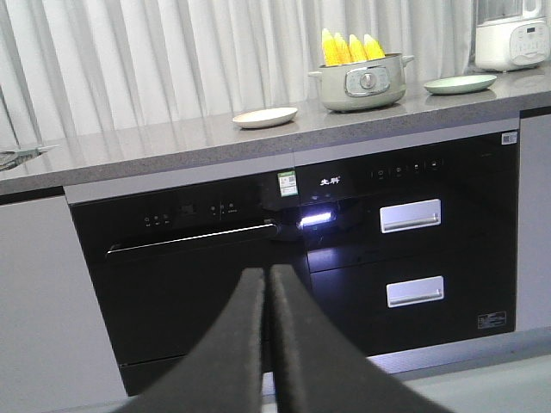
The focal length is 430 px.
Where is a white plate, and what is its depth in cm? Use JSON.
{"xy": [247, 118], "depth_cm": 131.8}
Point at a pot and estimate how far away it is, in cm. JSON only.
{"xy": [370, 83], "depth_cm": 114.7}
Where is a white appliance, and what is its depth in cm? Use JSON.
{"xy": [511, 42], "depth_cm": 145.1}
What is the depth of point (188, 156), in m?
1.08
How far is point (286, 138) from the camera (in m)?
1.07
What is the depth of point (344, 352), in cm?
7.8
